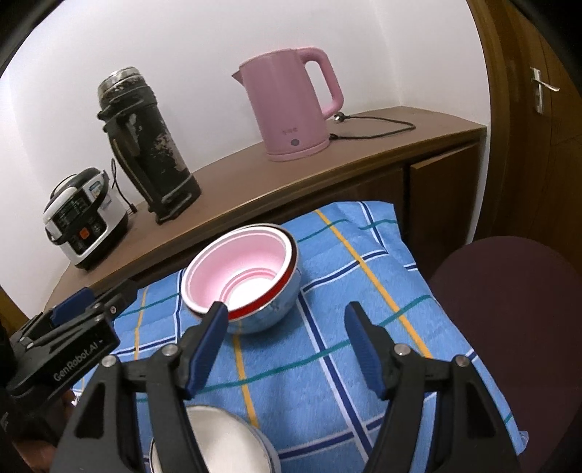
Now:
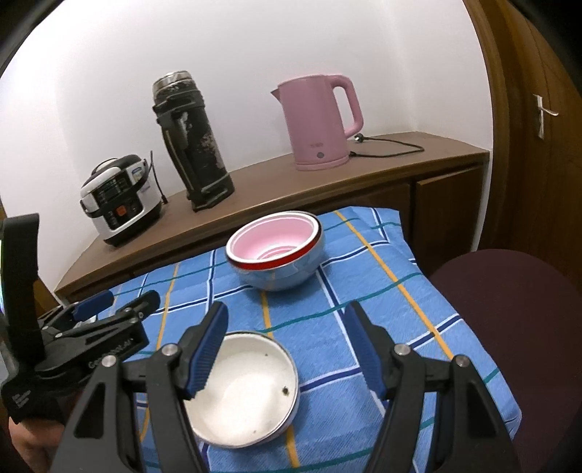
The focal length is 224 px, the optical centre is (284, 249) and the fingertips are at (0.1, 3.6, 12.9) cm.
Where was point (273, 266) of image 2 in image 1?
[240, 315]
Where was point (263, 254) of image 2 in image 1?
[229, 282]
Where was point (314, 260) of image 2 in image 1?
[291, 294]
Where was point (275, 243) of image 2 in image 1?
[242, 267]
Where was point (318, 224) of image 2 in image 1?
[291, 244]
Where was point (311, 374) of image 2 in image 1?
[294, 440]
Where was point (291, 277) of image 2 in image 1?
[266, 317]
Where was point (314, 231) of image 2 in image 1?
[287, 254]
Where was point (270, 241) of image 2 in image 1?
[236, 265]
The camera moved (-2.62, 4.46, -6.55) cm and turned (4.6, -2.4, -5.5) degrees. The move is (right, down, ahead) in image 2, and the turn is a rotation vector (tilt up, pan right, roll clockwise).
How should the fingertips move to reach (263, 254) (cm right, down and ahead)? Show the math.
In image 1: (229, 282)
Lens distortion: small
With the camera's turn undone = (229, 282) rotated by (-4.6, 2.4, 5.5) degrees = (234, 295)
Parallax in y = 295 - 254 = 41 px
Pixels from centre = 295 - 249 = 46 px
Depth = (focal length × move down - pixels from centre × move ahead) / parallax = (224 × 4.46 - 46 × (-6.55)) / 41 = (999.04 - (-301.3)) / 41 = 1300.34 / 41 = 31.7 cm
Right of the camera = (x - centre x) × depth / focal length = (263 - 284) × 31.7 / 224 = -3.0 cm
Down from the camera = (y - centre y) × depth / focal length = (254 - 249) × 31.7 / 224 = 0.7 cm
Offset = (right, down, depth) - fingertips = (-3.0, 0.7, 31.7) - (0.1, 3.6, 12.9) = (-3.1, -2.9, 18.8) cm
Between the fingers? no
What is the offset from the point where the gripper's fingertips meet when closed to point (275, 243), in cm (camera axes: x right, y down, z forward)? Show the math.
In image 1: (242, 267)
Lens distortion: small
With the camera's turn undone = (242, 267) rotated by (-4.6, 2.4, 5.5) degrees = (249, 281)
Parallax in y = 281 - 243 = 38 px
Pixels from centre = 281 - 249 = 32 px
Depth = (focal length × move down - pixels from centre × move ahead) / parallax = (224 × 4.46 - 32 × (-6.55)) / 38 = (999.04 - (-209.6)) / 38 = 1208.64 / 38 = 31.8 cm
Right of the camera = (x - centre x) × depth / focal length = (275 - 284) × 31.8 / 224 = -1.3 cm
Down from the camera = (y - centre y) × depth / focal length = (243 - 249) × 31.8 / 224 = -0.9 cm
Offset = (right, down, depth) - fingertips = (-1.3, -0.9, 31.8) - (0.1, 3.6, 12.9) = (-1.4, -4.5, 18.9) cm
Between the fingers? no
